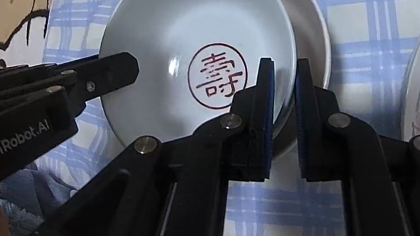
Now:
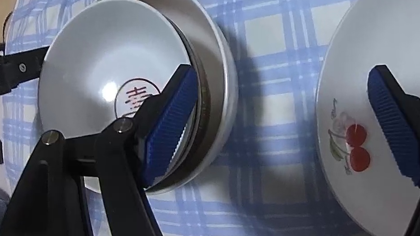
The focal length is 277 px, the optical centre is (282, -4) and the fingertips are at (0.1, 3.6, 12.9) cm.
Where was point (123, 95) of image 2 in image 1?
[199, 62]
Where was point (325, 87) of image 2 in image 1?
[414, 80]
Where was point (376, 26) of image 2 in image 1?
out of view
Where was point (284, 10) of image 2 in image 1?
out of view
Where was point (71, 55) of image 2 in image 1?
[141, 13]
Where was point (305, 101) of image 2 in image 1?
[383, 92]
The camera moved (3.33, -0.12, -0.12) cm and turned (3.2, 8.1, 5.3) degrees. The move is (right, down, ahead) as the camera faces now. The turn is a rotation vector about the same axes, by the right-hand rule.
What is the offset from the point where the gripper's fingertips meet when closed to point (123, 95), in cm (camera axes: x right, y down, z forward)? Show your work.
Match in image 1: (199, 62)
Lens distortion: too large to triangulate
Estimated depth: about 15.8 cm
Right of the camera: about -10.9 cm
Down from the camera: about 6.8 cm
Offset = (right, down, depth) - fingertips = (-10.9, 6.8, 15.8) - (0.1, 3.6, 12.9) = (-11.0, 3.2, 2.9) cm
Between the fingers? no
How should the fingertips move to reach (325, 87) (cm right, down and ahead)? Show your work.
Match in image 1: (414, 80)
Lens distortion: too large to triangulate
Estimated depth: about 13.9 cm
Right of the camera: about 2.2 cm
Down from the camera: about 4.8 cm
Offset = (right, down, depth) - fingertips = (2.2, 4.8, 13.9) - (0.1, 3.6, 12.9) = (2.1, 1.2, 1.0) cm
Between the fingers? maybe
